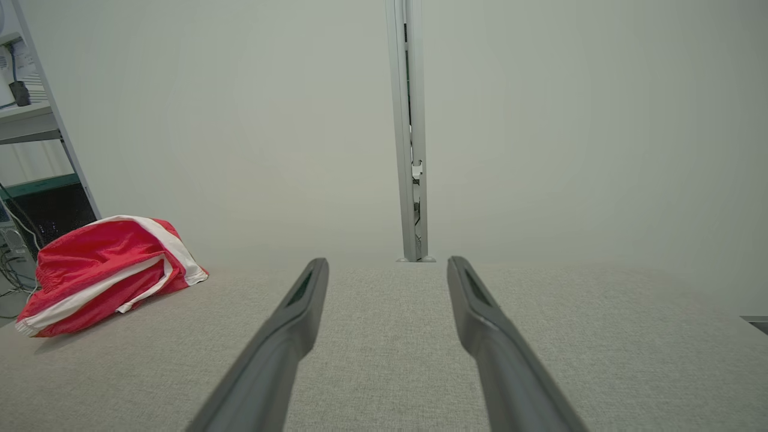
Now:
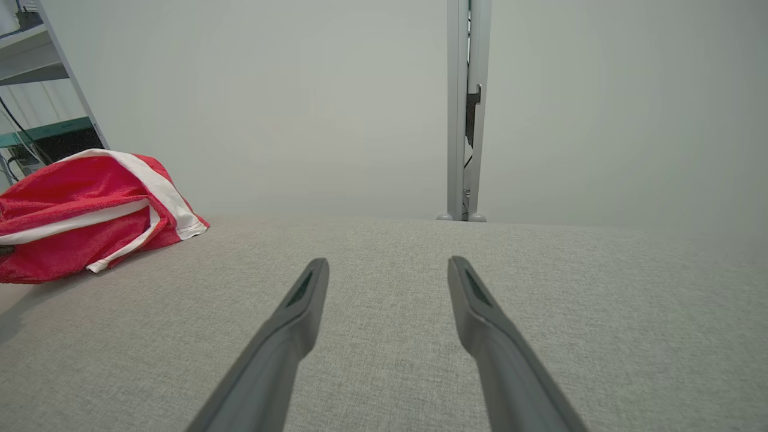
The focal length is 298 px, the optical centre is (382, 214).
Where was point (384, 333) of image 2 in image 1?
[352, 333]
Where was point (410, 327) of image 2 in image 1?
[369, 329]
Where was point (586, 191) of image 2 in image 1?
[509, 235]
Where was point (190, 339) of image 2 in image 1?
[218, 349]
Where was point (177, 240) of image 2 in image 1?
[186, 286]
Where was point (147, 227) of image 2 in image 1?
[162, 276]
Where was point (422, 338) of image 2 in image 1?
[376, 334]
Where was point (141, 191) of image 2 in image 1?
[158, 247]
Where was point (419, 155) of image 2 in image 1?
[379, 210]
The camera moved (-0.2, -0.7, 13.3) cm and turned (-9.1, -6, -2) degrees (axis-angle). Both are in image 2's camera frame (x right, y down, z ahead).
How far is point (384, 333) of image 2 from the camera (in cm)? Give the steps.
Match in image 1: (352, 333)
Lens distortion: small
With the camera's turn undone = (352, 333) rotated by (9.1, 6, 2) degrees = (381, 280)
Disparity in y = 280 − 333 = -53 px
Pixels from centre = 280 − 214 = 66 px
Depth = (focal length × move down − pixels from centre × move ahead) ÷ disparity = (298 × (-0.7) − 66 × 13.3) ÷ (-53) = (-208.6 − 877.8) ÷ (-53) = -1086.4 ÷ (-53) = 20.5 cm
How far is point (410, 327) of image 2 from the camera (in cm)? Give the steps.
Match in image 1: (369, 329)
Lens distortion: small
With the camera's turn undone = (369, 329) rotated by (9.1, 6, 2) degrees = (397, 277)
Disparity in y = 277 − 327 = -50 px
Pixels from centre = 277 − 214 = 63 px
Depth = (focal length × move down − pixels from centre × move ahead) ÷ disparity = (298 × (-0.7) − 63 × 13.3) ÷ (-50) = (-208.6 − 837.9) ÷ (-50) = -1046.5 ÷ (-50) = 20.9 cm
